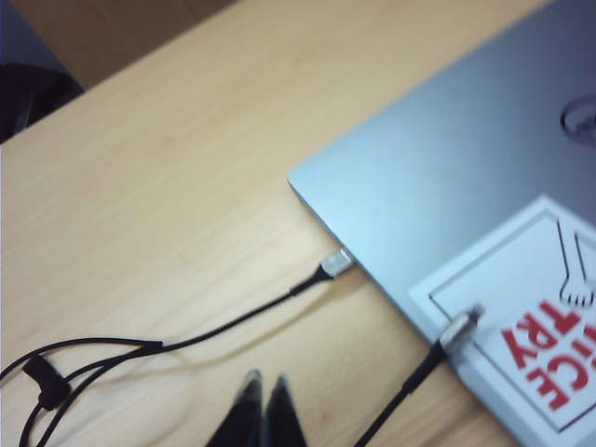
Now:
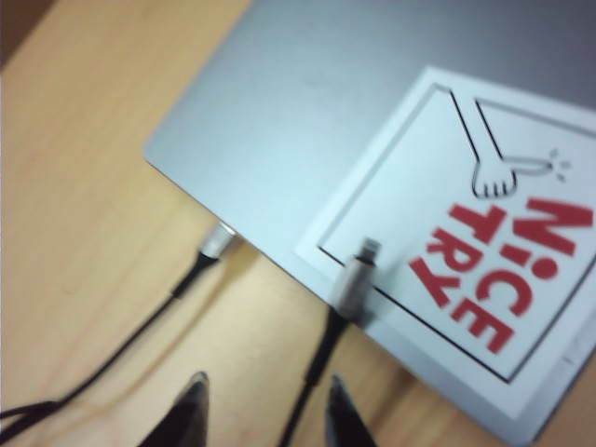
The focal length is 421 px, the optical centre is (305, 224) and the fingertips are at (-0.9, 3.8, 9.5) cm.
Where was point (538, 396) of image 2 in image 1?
out of view
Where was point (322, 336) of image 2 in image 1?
[421, 363]
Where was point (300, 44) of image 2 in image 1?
[437, 140]
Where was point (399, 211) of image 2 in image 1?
[501, 292]
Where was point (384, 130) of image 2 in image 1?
[498, 230]
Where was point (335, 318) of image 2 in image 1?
[438, 353]
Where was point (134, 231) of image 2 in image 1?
[255, 231]
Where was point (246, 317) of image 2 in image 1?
[343, 328]
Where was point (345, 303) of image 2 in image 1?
[450, 345]
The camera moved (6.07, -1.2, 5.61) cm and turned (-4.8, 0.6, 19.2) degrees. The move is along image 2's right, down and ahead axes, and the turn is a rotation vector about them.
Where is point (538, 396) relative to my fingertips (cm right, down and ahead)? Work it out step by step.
In image 1: out of view, so can't triangulate
Depth ≈ 10.9 cm
Right of the camera = (x − centre x) × depth ÷ focal length = (538 − 305) × 10.9 ÷ 421 = 6.0 cm
Down from the camera = (y − centre y) × depth ÷ focal length = (396 − 224) × 10.9 ÷ 421 = 4.5 cm
Offset = (right, down, depth) − fingertips = (6.0, 4.5, 10.9) − (-0.9, 3.8, 9.5) = (6.9, 0.7, 1.4) cm
If I closed now, would that point be between the fingertips? no
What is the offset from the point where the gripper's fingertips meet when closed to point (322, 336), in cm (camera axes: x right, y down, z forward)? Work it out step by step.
In image 1: (421, 363)
Lens distortion: small
Corrected for the turn = (421, 363) rotated by (4.8, -0.6, -19.2) degrees = (447, 281)
Shift in x = 447 − 322 = 125 px
Pixels from centre = 447 − 305 = 142 px
Depth = (focal length × move right − pixels from centre × move ahead) ÷ shift = (421 × 6.07 − 142 × 5.61) ÷ 125 = (2555.47 − 796.62) ÷ 125 = 1758.85 ÷ 125 = 14.1 cm
Right of the camera = (x − centre x) × depth ÷ focal length = (322 − 305) × 14.1 ÷ 421 = 0.6 cm
Down from the camera = (y − centre y) × depth ÷ focal length = (336 − 224) × 14.1 ÷ 421 = 3.8 cm
Offset = (right, down, depth) − fingertips = (0.6, 3.8, 14.1) − (-0.9, 3.8, 9.5) = (1.5, 0.0, 4.6) cm
If I closed now, would that point be between the fingertips? no
